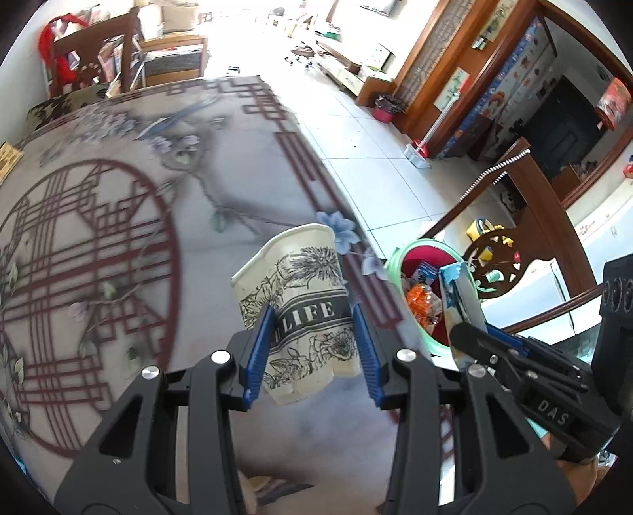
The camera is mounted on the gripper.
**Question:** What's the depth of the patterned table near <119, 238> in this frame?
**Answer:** The depth of the patterned table near <119, 238> is 22.3 centimetres.

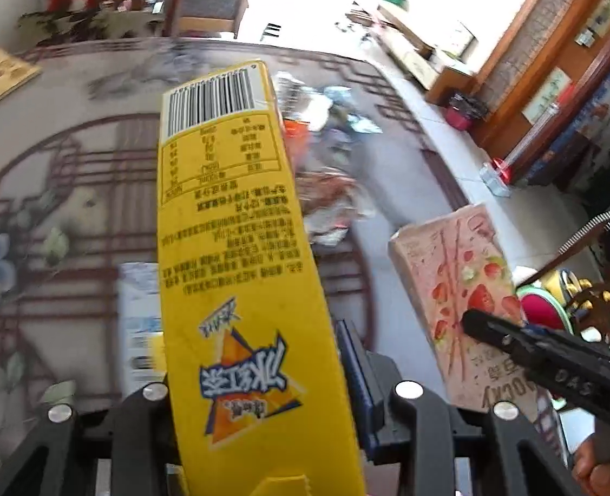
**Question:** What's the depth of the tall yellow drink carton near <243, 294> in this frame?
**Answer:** The depth of the tall yellow drink carton near <243, 294> is 7.7 centimetres.

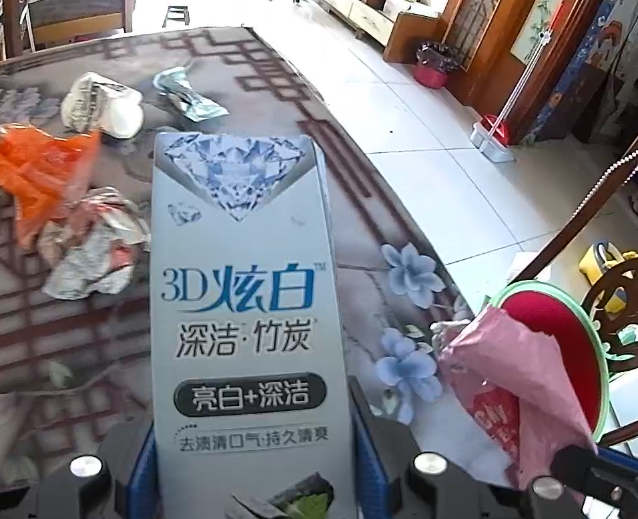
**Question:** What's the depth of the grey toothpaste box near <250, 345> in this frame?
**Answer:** The depth of the grey toothpaste box near <250, 345> is 9.6 centimetres.

